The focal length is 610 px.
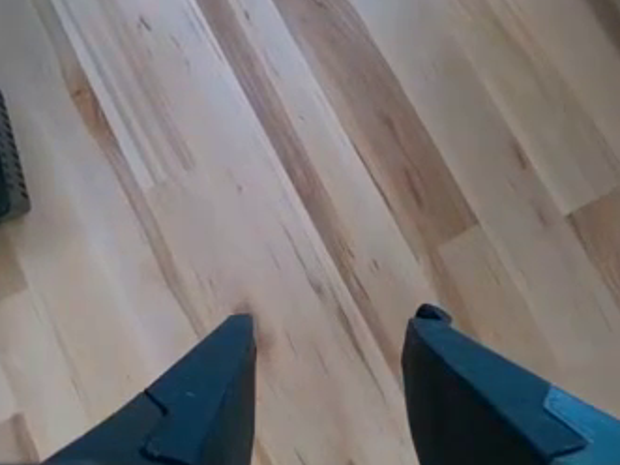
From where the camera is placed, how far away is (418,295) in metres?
0.368

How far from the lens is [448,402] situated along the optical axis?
0.276 feet

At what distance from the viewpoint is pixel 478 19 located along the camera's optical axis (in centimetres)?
38.6

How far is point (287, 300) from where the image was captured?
1.223 feet

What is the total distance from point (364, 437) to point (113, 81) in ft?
0.910

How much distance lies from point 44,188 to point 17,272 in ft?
0.190

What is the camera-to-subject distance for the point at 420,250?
371mm

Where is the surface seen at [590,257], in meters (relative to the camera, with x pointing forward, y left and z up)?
(0.365, -0.164, -0.015)

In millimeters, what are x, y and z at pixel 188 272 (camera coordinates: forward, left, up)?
(379, 77, -25)

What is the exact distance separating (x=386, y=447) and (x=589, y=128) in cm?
22.5

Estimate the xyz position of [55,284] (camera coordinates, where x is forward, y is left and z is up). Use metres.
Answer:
(0.384, 0.165, -0.033)

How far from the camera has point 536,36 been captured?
0.383 meters

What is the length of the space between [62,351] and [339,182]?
205mm

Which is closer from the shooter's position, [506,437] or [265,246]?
[506,437]

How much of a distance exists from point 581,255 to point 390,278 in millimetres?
112

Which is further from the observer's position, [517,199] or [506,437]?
[517,199]

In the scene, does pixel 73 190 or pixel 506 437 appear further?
pixel 73 190

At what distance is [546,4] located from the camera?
38.5 centimetres

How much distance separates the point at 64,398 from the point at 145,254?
10.4cm

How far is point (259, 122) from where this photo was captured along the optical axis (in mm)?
388

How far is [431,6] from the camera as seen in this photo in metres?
0.389
